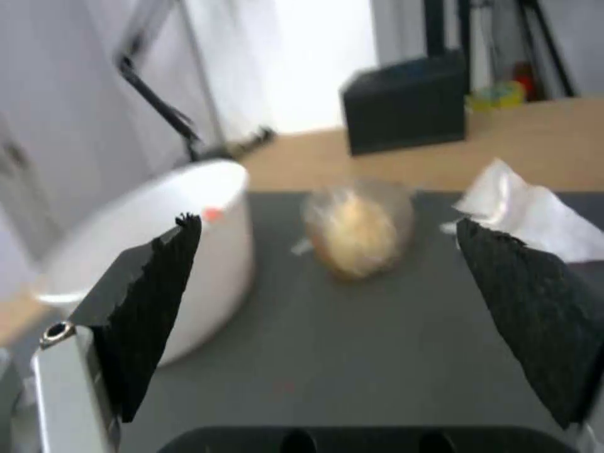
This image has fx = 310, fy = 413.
Check whether the crumpled white tissue at (x=535, y=214) lies at a greater depth than the black tissue box at (x=406, y=104). True or false?
False
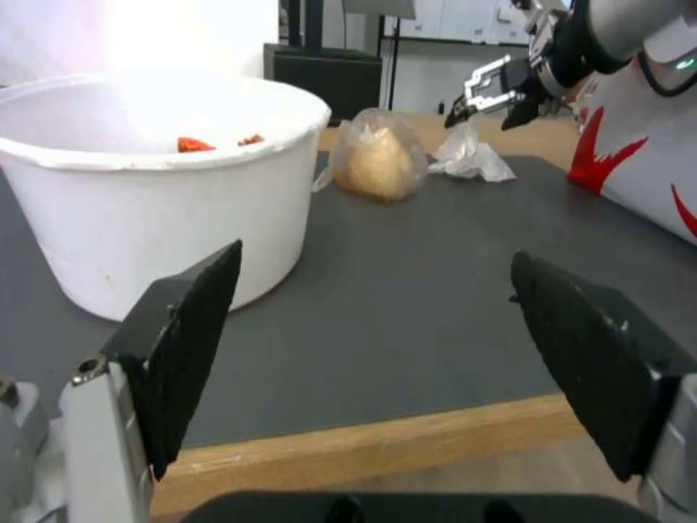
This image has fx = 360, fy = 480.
Check whether the tissue at (x=471, y=154) lies at a greater depth than pixel (x=333, y=38). True or false?
False
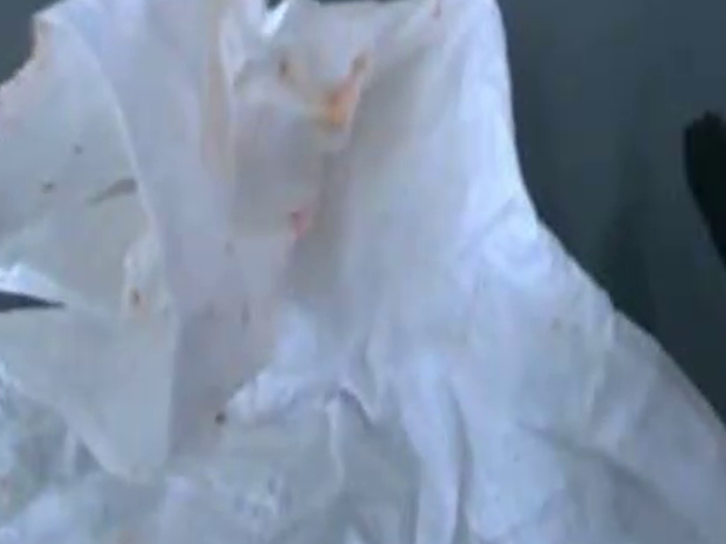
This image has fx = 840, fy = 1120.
Check whether pixel (x=420, y=484) lies at a greater depth than pixel (x=557, y=109). True or false?
False
